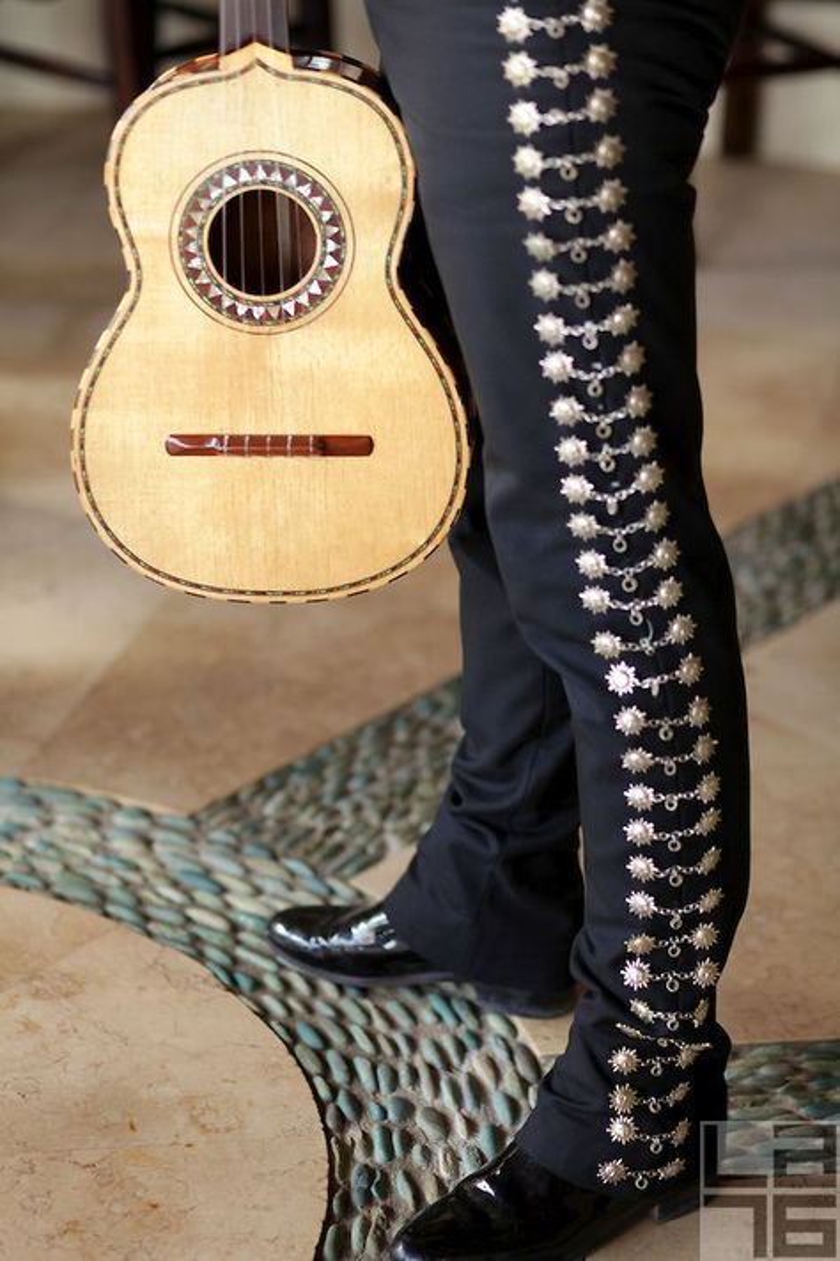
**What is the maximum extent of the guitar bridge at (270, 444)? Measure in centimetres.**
14.9

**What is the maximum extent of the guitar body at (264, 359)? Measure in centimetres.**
39.7

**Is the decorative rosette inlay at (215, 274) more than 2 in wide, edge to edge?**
Yes.

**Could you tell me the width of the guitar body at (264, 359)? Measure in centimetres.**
24.1

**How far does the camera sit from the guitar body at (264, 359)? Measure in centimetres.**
195.1

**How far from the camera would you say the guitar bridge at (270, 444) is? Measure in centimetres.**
196.5

